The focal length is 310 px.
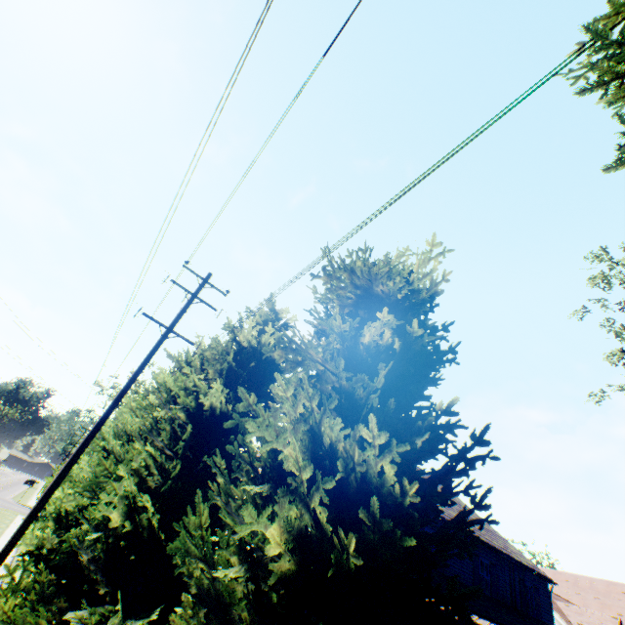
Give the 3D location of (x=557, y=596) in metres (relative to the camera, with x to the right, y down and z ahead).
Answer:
(23.24, 26.95, 29.69)

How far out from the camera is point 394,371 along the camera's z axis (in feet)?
14.1

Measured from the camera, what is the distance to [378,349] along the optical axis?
425cm

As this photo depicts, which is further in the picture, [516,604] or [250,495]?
[516,604]

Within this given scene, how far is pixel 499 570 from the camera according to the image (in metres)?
18.8

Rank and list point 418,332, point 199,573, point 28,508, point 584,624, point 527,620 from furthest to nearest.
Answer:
point 28,508 > point 584,624 > point 527,620 > point 418,332 > point 199,573

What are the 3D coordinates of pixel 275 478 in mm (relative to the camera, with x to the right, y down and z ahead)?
(-408, 1843, 3479)

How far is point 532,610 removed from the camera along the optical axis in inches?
768

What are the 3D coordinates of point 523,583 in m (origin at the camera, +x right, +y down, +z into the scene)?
(13.32, 17.07, 19.69)

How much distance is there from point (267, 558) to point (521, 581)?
26.2 m

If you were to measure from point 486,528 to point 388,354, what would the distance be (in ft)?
82.8

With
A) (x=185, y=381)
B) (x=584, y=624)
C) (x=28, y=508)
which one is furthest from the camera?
(x=28, y=508)

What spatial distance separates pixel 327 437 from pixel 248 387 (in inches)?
236

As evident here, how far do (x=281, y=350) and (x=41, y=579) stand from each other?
6.59 m

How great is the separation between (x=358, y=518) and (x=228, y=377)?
661cm

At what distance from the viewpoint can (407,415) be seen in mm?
3945

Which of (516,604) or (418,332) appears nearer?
(418,332)

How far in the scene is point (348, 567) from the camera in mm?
2354

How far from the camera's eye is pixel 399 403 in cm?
434

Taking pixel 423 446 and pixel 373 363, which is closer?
pixel 423 446

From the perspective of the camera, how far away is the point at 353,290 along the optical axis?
4.84 meters

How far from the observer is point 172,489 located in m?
6.91

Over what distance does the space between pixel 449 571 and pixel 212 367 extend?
17.3 meters
